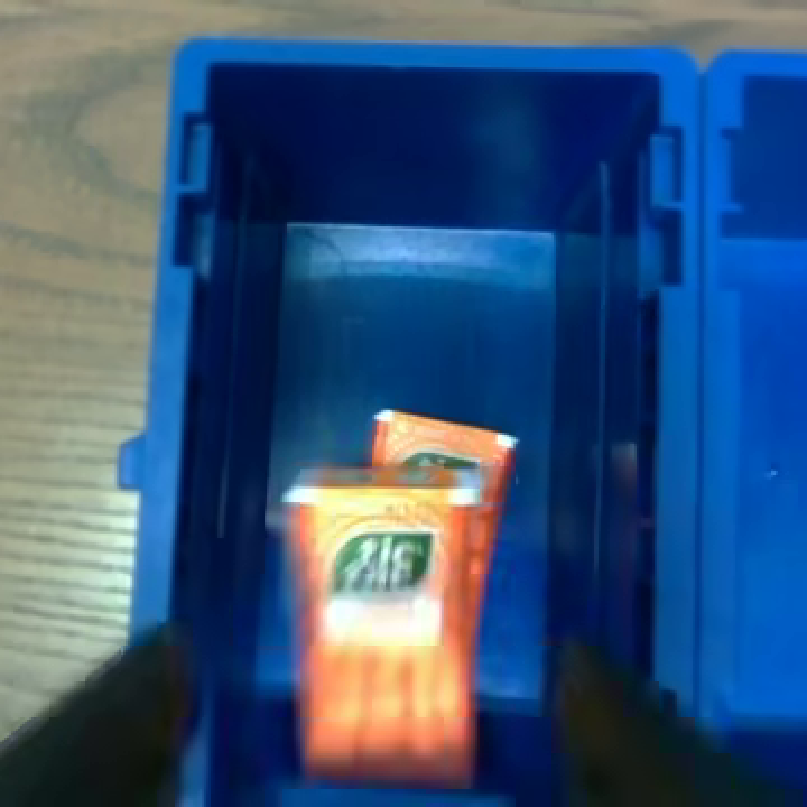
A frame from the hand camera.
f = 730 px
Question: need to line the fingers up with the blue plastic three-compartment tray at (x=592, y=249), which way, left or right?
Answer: Right.

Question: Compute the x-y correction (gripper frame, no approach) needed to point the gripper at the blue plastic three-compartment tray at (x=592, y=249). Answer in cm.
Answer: Right: 4.9cm, up: 3.1cm.

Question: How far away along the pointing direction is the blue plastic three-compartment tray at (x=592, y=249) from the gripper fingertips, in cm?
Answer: 10.2cm.

